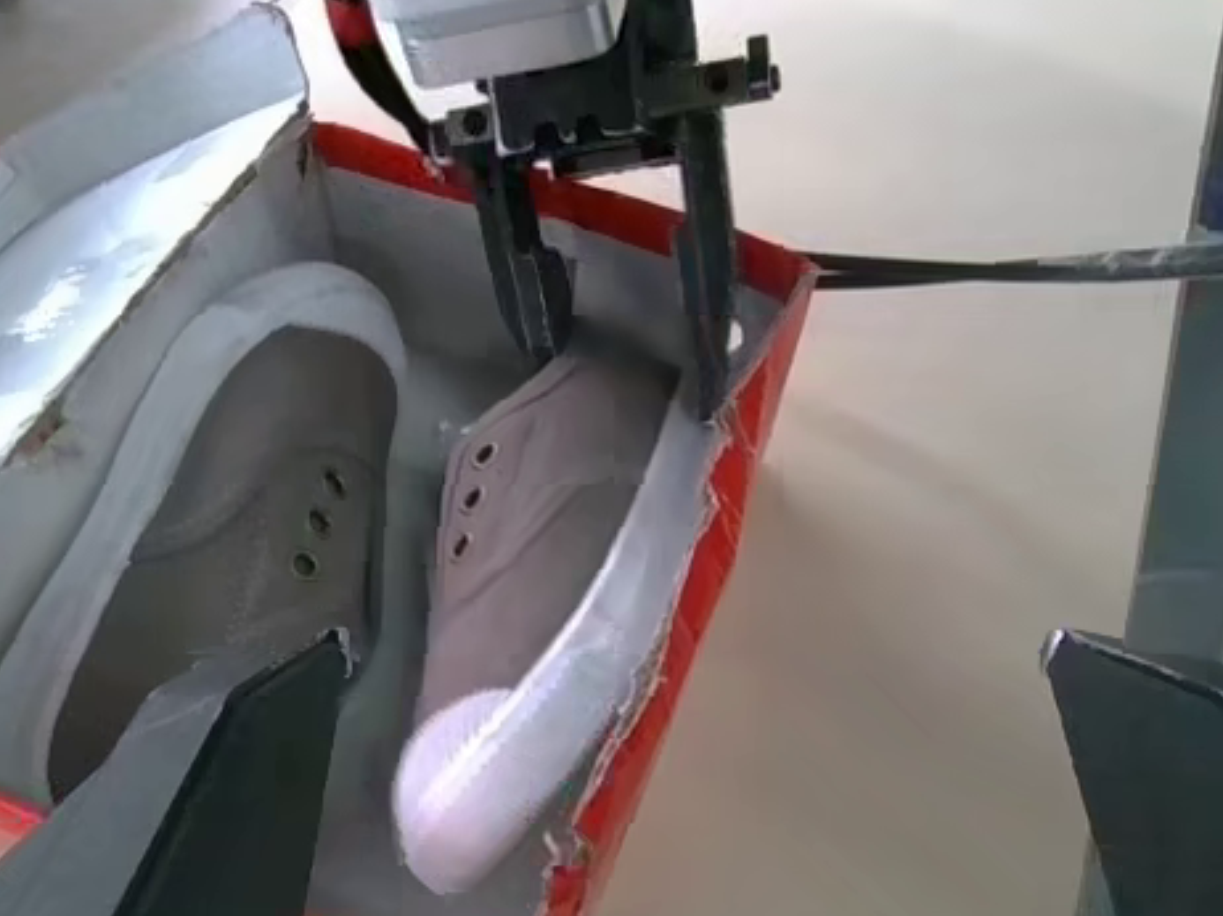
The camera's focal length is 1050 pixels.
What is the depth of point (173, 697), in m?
0.081
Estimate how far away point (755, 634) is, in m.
0.308
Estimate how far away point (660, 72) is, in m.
0.215
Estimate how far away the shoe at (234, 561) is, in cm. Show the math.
True span ≈ 7.0 cm
Edge pixels: (101, 491), (370, 634)
Apparent span = sqrt((370 - 101)^2 + (634 - 491)^2) = 305 px
Distance = focal length * true span / apparent span = 1050 * 7.0 / 305 = 24.1 cm
